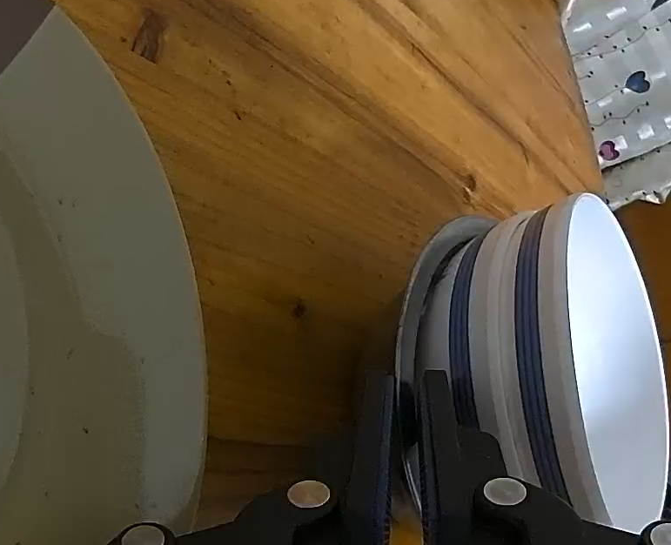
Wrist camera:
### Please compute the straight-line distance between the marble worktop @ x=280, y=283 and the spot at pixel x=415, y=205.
I can't spot any marble worktop.

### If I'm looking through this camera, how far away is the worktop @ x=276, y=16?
From where the picture was taken, the worktop @ x=276, y=16 is about 18.7 centimeters away.

